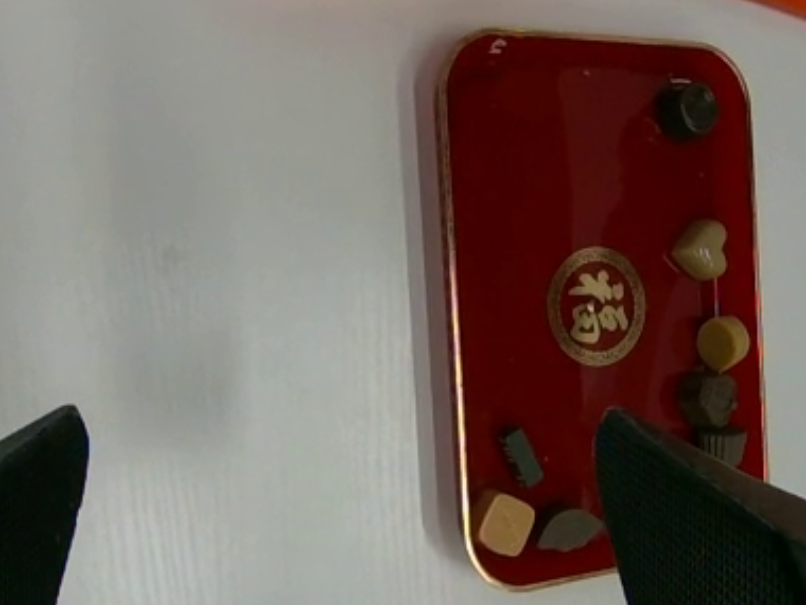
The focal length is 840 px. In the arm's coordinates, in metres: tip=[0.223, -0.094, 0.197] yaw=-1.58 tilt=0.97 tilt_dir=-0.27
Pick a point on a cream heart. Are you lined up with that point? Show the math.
Cream heart: at (701, 249)
Going straight down, the gripper lands at: (177, 395)
Offset right in the image ≈ 0.245 m
Offset up in the image ≈ 0.066 m
Image right, in the arm's axes = (cos(yaw), sin(yaw)) = (cos(-1.58), sin(-1.58)) = (-0.009, -1.000)
Image up, in the arm's axes = (-sin(yaw), cos(yaw)) = (1.000, -0.009)
Move = offset right × image right + offset up × image up = 0.245 × (-0.009, -1.000) + 0.066 × (1.000, -0.009) = (0.064, -0.246) m
New position = tip + move = (0.223, -0.094) + (0.064, -0.246) = (0.287, -0.340) m
Distance to move = √(0.064² + (-0.246)²) = 0.254 m
Lined up (within 0.02 m)? 0.254 ≥ 0.02, so no
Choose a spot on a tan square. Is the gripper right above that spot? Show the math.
Tan square: at (507, 519)
Going straight down, the gripper lands at: (177, 395)
Offset right in the image ≈ 0.141 m
Offset up in the image ≈ -0.055 m
Image right, in the arm's axes = (cos(yaw), sin(yaw)) = (cos(-1.58), sin(-1.58)) = (-0.009, -1.000)
Image up, in the arm's axes = (-sin(yaw), cos(yaw)) = (1.000, -0.009)
Move = offset right × image right + offset up × image up = 0.141 × (-0.009, -1.000) + (-0.055) × (1.000, -0.009) = (-0.056, -0.141) m
New position = tip + move = (0.223, -0.094) + (-0.056, -0.141) = (0.167, -0.235) m
Distance to move = √((-0.056)² + (-0.141)²) = 0.152 m
Lined up (within 0.02 m)? 0.152 ≥ 0.02, so no
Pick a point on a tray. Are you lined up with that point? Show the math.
Tray: at (529, 200)
Going straight down, the gripper lands at: (177, 395)
Offset right in the image ≈ 0.155 m
Offset up in the image ≈ 0.084 m
Image right, in the arm's axes = (cos(yaw), sin(yaw)) = (cos(-1.58), sin(-1.58)) = (-0.009, -1.000)
Image up, in the arm's axes = (-sin(yaw), cos(yaw)) = (1.000, -0.009)
Move = offset right × image right + offset up × image up = 0.155 × (-0.009, -1.000) + 0.084 × (1.000, -0.009) = (0.083, -0.156) m
New position = tip + move = (0.223, -0.094) + (0.083, -0.156) = (0.306, -0.250) m
Distance to move = √(0.083² + (-0.156)²) = 0.177 m
Lined up (within 0.02 m)? 0.177 ≥ 0.02, so no
